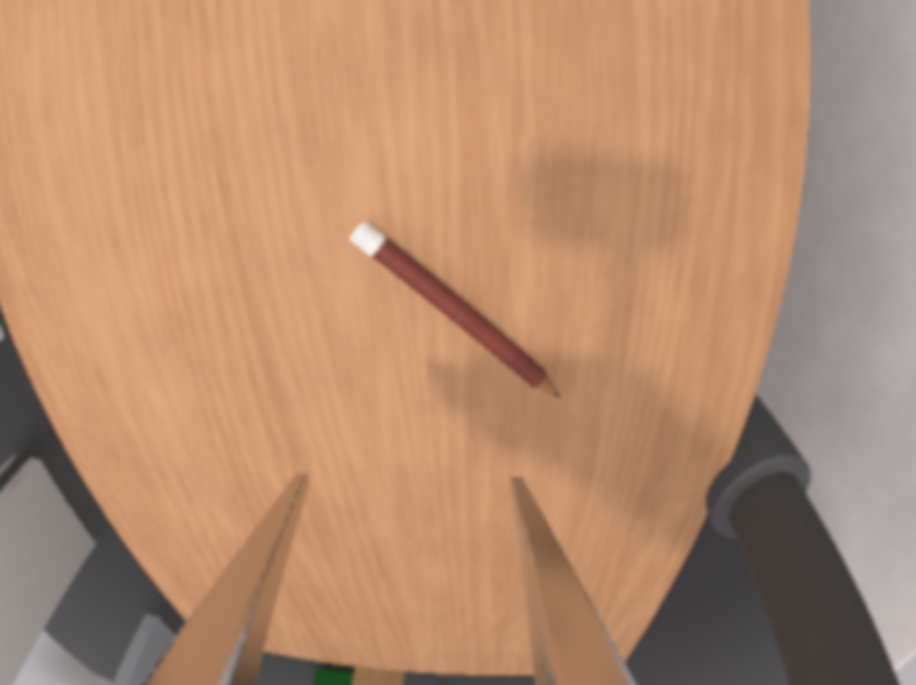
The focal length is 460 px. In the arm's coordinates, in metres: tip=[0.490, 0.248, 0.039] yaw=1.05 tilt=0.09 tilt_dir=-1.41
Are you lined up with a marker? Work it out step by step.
Marker: at (452, 305)
Going straight down, the gripper lands at: (440, 312)
Error right in the picture ≈ 0.008 m
Error up in the picture ≈ 0.009 m
Picture right, in the arm's axes = (cos(yaw), sin(yaw)) = (cos(1.05), sin(1.05)) = (0.498, 0.867)
Picture up, in the arm's axes = (-sin(yaw), cos(yaw)) = (-0.867, 0.498)
Move = error right · picture right + error up · picture up = 0.008 · (0.498, 0.867) + 0.009 · (-0.867, 0.498) = (-0.004, 0.011) m
Goal = tip + move = (0.490, 0.248) + (-0.004, 0.011) = (0.486, 0.259) m
Length of the move = √((-0.004)² + 0.011²) = 0.012 m
Lined up (within 0.02 m)? 0.012 < 0.02, so yes
